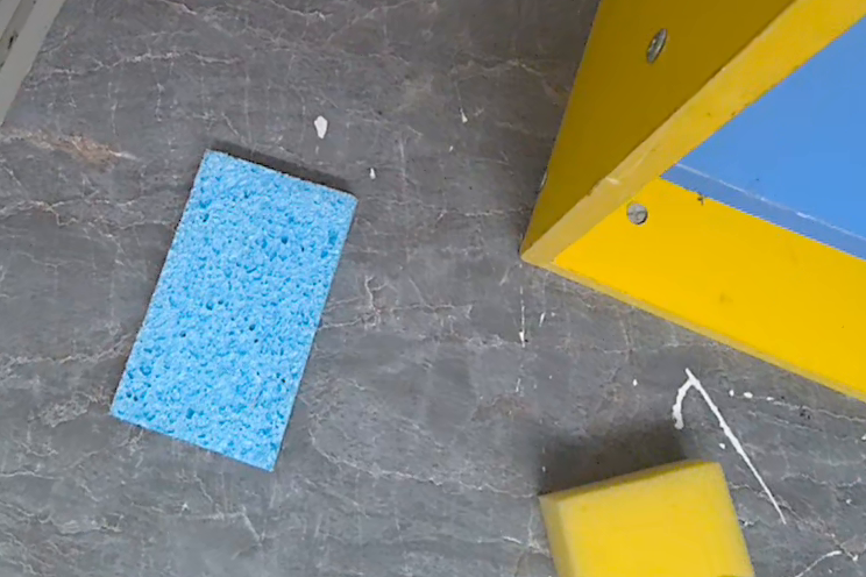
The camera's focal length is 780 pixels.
Is the list [the blue sponge located at 215,362, the yellow sponge located at 643,536] already sorted by image x from smallest to largest, with x growing rightward?
Yes.

If the blue sponge located at 215,362 is struck on the side facing toward the yellow sponge located at 643,536, which way does it get knocked from the camera's view, right or left?
Left.

After a quarter turn clockwise of the image, which of the blue sponge located at 215,362 or the yellow sponge located at 643,536 lies closer to the left edge?
The yellow sponge.

